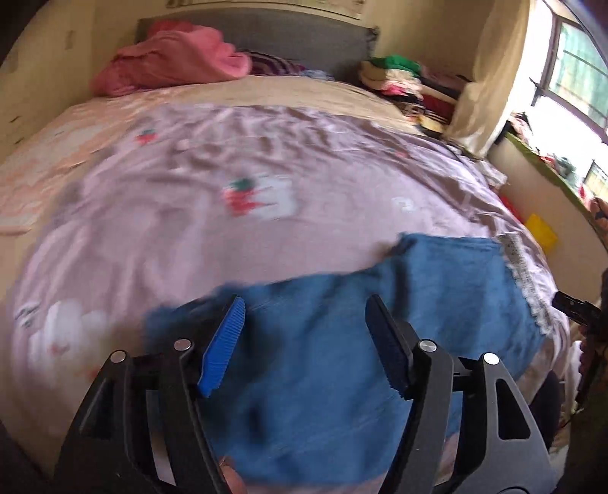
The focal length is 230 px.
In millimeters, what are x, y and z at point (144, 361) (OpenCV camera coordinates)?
(-59, 44, 64)

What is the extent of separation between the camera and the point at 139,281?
0.554 ft

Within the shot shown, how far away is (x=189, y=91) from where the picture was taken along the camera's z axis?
0.734 metres

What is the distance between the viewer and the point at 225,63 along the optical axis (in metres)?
0.929

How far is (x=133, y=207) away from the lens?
0.226 meters

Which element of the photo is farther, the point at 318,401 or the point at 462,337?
the point at 462,337

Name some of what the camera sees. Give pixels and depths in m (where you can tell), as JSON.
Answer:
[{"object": "pink-lilac printed sheet", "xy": [266, 171], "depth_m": 0.311}, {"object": "white lace hem", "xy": [526, 277]}, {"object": "pink blanket", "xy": [171, 57]}]

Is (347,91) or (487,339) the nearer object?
(487,339)

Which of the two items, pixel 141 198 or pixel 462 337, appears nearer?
pixel 462 337

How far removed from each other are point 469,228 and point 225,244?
1.270 feet

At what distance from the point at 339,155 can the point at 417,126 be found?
1.432m

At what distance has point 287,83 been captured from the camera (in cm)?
105.3

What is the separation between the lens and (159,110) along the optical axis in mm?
458

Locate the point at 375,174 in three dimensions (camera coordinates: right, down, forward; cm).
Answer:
(12.4, -11.7, 37.8)

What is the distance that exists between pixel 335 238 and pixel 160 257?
184 mm

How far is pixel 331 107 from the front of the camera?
2.507ft

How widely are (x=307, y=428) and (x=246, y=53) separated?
1923 millimetres

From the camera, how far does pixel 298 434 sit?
0.353 ft
